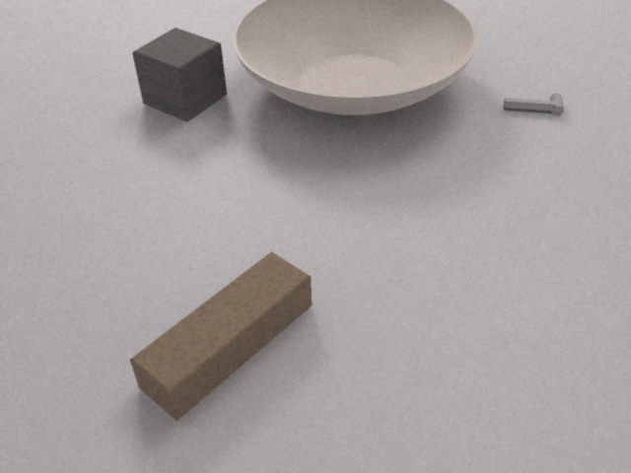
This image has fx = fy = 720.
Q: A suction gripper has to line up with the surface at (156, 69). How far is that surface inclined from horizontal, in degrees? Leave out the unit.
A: 90
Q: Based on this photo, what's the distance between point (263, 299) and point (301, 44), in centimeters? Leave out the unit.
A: 27
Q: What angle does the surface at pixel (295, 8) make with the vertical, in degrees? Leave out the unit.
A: 37
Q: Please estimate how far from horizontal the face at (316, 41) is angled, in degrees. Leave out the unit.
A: 33
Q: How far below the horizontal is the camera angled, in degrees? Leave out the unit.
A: 43
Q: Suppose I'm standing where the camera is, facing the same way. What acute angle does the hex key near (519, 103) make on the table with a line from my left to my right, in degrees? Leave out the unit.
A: 9
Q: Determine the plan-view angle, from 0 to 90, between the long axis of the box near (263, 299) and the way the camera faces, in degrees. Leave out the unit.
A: 43
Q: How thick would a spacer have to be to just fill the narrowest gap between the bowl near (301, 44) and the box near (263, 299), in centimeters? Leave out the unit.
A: 12
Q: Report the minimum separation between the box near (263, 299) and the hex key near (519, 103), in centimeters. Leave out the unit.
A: 22
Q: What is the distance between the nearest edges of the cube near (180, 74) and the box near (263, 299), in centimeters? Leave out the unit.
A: 16
